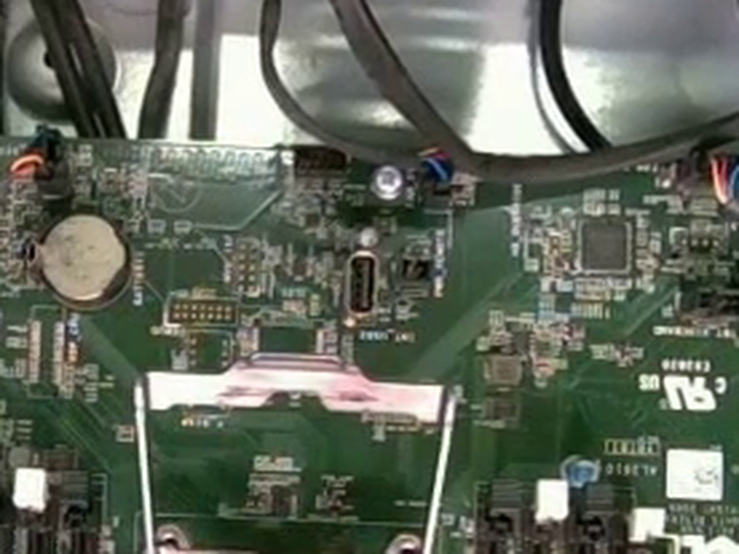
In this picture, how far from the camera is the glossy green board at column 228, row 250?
25.4 cm
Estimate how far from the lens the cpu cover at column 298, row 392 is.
24.8 cm
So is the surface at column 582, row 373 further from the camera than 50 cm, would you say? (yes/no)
no
